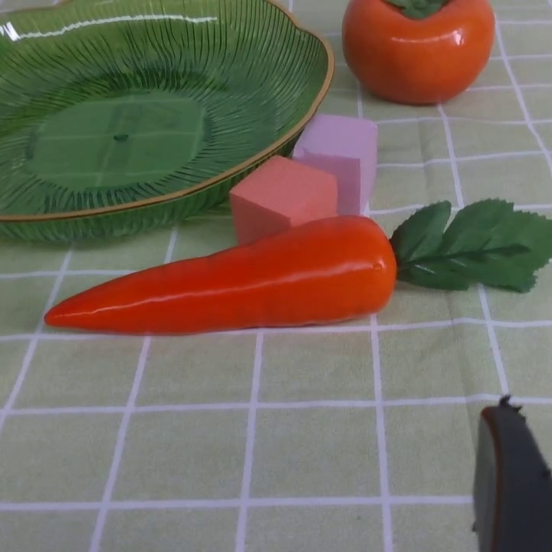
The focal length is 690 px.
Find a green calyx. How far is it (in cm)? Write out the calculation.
Location: (489, 250)
Edges: (476, 283), (478, 201)
Size in the image = sqrt((478 - 476)**2 + (283 - 201)**2) = 82 px
Real size ~ 3.3 cm
Depth = focal length * real size / size in the image = 690 * 3.3 / 82 = 27.8 cm
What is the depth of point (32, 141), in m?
0.411
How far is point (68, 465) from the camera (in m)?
0.254
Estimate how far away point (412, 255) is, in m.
0.281
